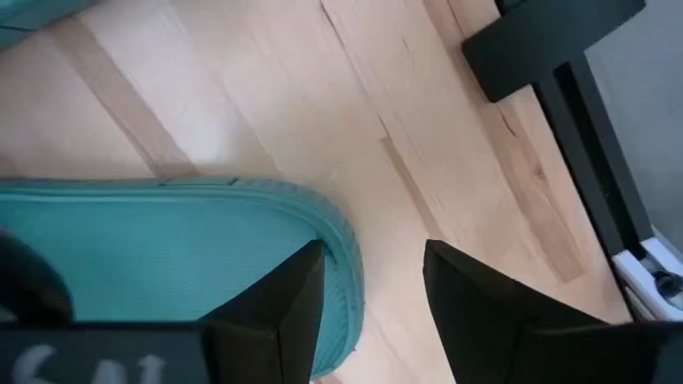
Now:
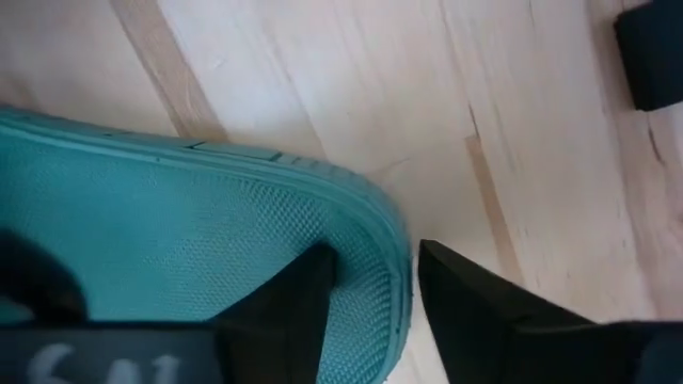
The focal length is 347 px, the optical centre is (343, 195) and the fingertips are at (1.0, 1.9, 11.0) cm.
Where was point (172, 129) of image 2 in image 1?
[150, 168]
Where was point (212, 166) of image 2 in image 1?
[183, 197]
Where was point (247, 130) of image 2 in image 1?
[211, 162]
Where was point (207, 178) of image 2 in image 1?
[181, 207]
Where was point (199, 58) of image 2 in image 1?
[162, 110]
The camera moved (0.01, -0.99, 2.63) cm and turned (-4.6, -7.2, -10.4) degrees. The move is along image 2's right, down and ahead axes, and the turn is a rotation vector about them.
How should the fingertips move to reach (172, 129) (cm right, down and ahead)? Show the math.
Same point in image 1: (150, 168)
Lens distortion: small
Corrected for the turn = (150, 168) rotated by (4.6, 7.2, 10.4) degrees = (211, 113)
Disparity in x = 211 - 172 = 39 px
Pixels from centre = 211 - 343 = -132 px
Depth = (focal length * move right - pixels from centre * move ahead) / disparity = (347 * 0.01 - (-132) * 2.63) / 39 = (3.47 - (-347.16)) / 39 = 350.63 / 39 = 9.0 cm
Right of the camera = (x - centre x) * depth / focal length = (172 - 343) * 9.0 / 347 = -4.4 cm
Down from the camera = (y - centre y) * depth / focal length = (129 - 195) * 9.0 / 347 = -1.7 cm
From the fingertips = (right, down, depth) - fingertips = (-4.4, -1.7, 9.0) - (1.0, 1.9, 11.0) = (-5.4, -3.6, -2.0) cm
Would closing now pinch that exact spot? no
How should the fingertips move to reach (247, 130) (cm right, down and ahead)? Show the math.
Same point in image 1: (211, 162)
Lens distortion: small
Corrected for the turn = (211, 162) rotated by (4.6, 7.2, 10.4) degrees = (268, 117)
Disparity in x = 268 - 247 = 21 px
Pixels from centre = 268 - 343 = -75 px
Depth = (focal length * move right - pixels from centre * move ahead) / disparity = (347 * 0.01 - (-75) * 2.63) / 21 = (3.47 - (-197.25)) / 21 = 200.72 / 21 = 9.6 cm
Right of the camera = (x - centre x) * depth / focal length = (247 - 343) * 9.6 / 347 = -2.7 cm
Down from the camera = (y - centre y) * depth / focal length = (130 - 195) * 9.6 / 347 = -1.8 cm
From the fingertips = (right, down, depth) - fingertips = (-2.7, -1.8, 9.6) - (1.0, 1.9, 11.0) = (-3.7, -3.7, -1.4) cm
Would closing now pinch that exact spot? no
